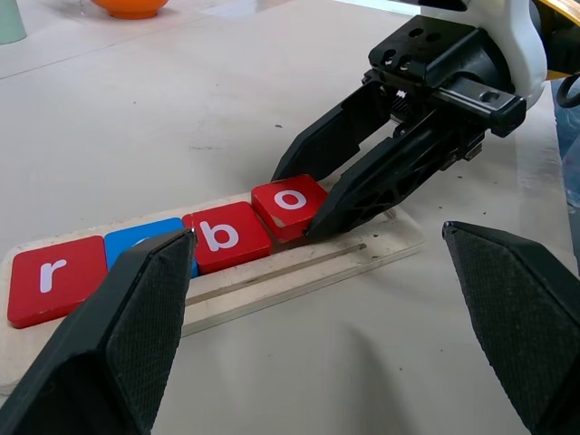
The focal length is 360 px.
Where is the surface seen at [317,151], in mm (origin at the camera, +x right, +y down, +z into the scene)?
(13, -33, 180)

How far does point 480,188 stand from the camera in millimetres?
216

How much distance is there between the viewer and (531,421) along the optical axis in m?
0.067

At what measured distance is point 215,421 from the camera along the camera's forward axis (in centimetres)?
10.7

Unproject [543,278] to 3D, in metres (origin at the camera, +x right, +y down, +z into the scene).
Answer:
(0.047, 0.011, 0.066)

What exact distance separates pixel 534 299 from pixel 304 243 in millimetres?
104

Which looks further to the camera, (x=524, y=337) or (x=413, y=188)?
(x=413, y=188)

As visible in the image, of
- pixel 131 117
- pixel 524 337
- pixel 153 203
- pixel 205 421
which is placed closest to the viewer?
pixel 524 337

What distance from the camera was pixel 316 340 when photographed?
131mm

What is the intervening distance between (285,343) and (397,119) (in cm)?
12.6

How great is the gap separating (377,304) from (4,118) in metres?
0.253

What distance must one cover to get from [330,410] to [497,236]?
0.074 m

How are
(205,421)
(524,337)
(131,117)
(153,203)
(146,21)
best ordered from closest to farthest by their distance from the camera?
(524,337), (205,421), (153,203), (131,117), (146,21)

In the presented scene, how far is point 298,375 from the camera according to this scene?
0.396 ft

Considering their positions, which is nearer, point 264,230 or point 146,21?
point 264,230

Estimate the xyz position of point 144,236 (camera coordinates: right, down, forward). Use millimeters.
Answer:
(-61, 8, 148)

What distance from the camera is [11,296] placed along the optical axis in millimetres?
124

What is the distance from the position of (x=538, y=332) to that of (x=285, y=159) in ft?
0.440

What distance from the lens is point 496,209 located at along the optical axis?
0.661ft

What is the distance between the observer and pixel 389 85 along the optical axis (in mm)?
169

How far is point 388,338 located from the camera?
13.5cm

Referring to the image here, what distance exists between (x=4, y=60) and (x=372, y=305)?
0.352 meters

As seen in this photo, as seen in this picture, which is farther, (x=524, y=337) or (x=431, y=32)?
(x=431, y=32)
